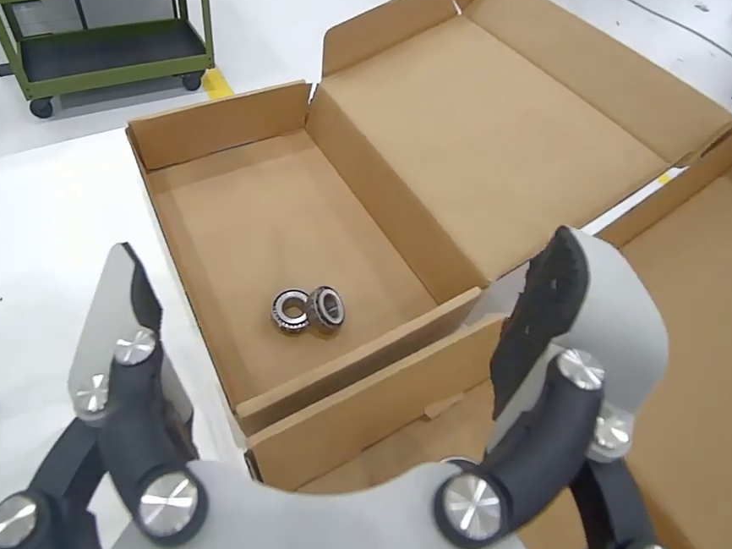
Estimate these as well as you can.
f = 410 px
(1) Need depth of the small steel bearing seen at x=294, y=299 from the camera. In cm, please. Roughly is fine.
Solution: around 36 centimeters
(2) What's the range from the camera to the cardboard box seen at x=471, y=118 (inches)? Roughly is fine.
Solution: around 16 inches
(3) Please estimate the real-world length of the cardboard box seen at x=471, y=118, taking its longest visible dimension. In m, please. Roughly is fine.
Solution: around 0.48 meters
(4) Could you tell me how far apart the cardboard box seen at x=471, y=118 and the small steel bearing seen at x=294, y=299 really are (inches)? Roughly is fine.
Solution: around 10 inches
